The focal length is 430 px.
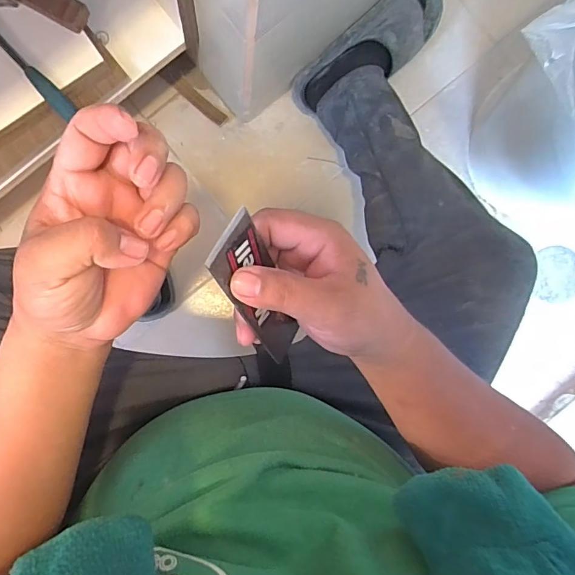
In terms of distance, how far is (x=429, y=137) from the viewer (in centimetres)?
85.2

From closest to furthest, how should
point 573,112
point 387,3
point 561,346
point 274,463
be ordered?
1. point 274,463
2. point 573,112
3. point 387,3
4. point 561,346

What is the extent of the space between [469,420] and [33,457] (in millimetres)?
304

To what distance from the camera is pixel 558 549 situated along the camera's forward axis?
219 mm

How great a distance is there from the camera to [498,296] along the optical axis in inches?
19.86

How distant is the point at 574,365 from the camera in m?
0.881

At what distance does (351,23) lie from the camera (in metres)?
0.732

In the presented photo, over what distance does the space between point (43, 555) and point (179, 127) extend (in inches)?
29.29

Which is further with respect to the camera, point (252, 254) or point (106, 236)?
point (252, 254)

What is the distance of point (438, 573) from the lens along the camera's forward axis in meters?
0.219

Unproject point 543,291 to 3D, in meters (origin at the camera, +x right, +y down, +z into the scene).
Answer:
(0.484, 0.007, 0.873)

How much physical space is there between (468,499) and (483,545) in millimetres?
25

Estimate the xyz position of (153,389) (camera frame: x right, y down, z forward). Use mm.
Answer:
(-125, 94, 392)

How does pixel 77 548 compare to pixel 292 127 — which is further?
pixel 292 127

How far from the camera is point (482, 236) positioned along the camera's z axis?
547 mm

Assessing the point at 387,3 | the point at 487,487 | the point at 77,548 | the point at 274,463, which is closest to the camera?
the point at 77,548

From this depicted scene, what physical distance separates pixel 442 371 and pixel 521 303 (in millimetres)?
259

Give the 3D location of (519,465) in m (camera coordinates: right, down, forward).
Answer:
(0.169, 0.130, 0.335)

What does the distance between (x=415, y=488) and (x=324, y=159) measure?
2.210ft

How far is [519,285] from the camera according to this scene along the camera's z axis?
0.518 meters

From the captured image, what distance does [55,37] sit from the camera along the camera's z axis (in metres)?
0.580

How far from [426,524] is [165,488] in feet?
0.550
